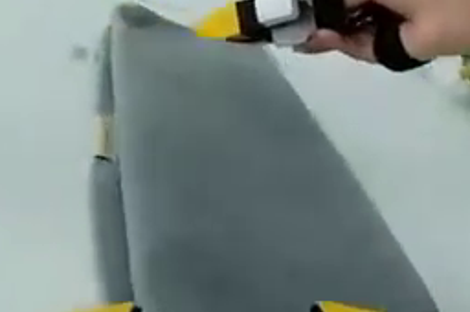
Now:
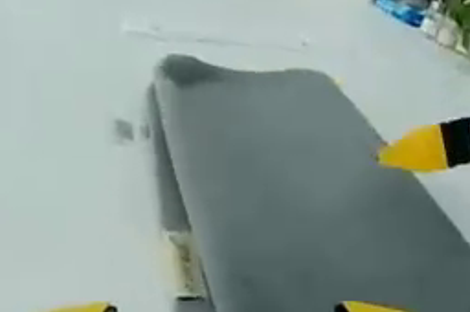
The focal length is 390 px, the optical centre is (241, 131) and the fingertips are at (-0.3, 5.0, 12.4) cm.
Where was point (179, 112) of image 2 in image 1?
[127, 51]
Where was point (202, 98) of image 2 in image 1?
[150, 44]
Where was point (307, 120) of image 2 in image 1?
[245, 86]
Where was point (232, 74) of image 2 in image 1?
[177, 27]
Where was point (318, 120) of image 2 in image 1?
[254, 88]
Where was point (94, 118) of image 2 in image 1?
[55, 62]
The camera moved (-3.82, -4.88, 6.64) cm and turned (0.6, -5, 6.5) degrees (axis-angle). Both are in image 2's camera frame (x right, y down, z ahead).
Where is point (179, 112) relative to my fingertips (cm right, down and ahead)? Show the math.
Same point in image 1: (127, 51)
Lens distortion: too large to triangulate
Depth ≈ 27.5 cm
Right of the camera = (x - centre x) · depth / focal length = (179 - 241) · 27.5 / 390 = -4.4 cm
Down from the camera = (y - centre y) · depth / focal length = (112 - 131) · 27.5 / 390 = -1.3 cm
From the fingertips = (right, down, depth) - fingertips = (-4.4, -1.3, 27.5) - (-0.3, 5.0, 12.4) = (-4.1, -6.3, 15.1) cm
Between the fingers? no
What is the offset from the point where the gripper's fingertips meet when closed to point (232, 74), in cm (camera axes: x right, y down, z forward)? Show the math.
Same point in image 1: (177, 27)
Lens distortion: too large to triangulate
Depth ≈ 33.6 cm
Right of the camera = (x - centre x) · depth / focal length = (232 - 241) · 33.6 / 390 = -0.8 cm
Down from the camera = (y - centre y) · depth / focal length = (74 - 131) · 33.6 / 390 = -4.9 cm
From the fingertips = (right, down, depth) - fingertips = (-0.8, -4.9, 33.6) - (-0.3, 5.0, 12.4) = (-0.5, -9.9, 21.2) cm
Between the fingers? no
